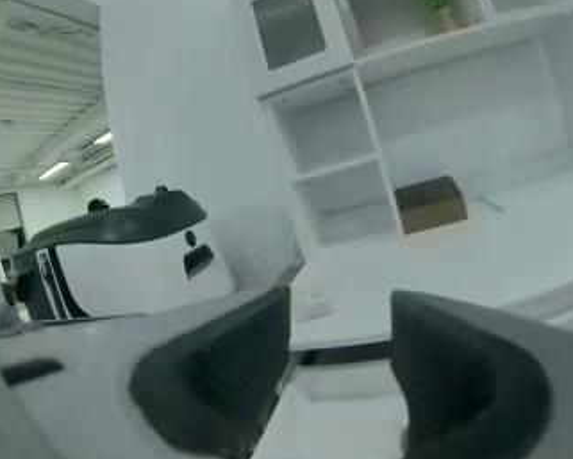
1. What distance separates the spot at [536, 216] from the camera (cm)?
47 cm
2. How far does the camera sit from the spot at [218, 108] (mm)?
1022 mm
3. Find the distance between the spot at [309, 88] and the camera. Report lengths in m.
0.66 m
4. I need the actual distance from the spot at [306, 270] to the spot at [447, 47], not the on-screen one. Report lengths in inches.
29 in
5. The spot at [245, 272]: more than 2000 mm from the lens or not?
no
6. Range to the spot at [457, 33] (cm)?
46 cm
